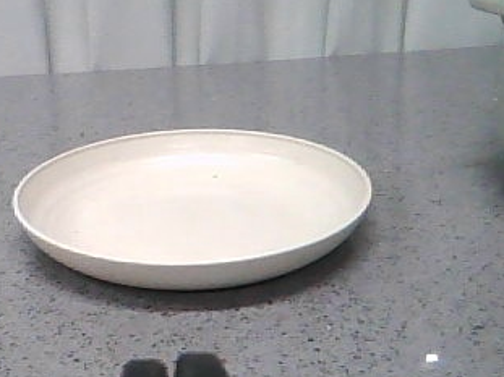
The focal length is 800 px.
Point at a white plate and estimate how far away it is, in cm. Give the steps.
Position in the image: (180, 209)
Endpoints: (15, 209), (365, 209)
Apparent size = 365 - 15 = 350 px
Actual size ≈ 18.7 cm
Depth = focal length × actual size / apparent size = 800 × 18.7 / 350 = 42.7 cm
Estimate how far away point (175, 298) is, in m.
0.386
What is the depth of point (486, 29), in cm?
85.7
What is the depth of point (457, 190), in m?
0.496
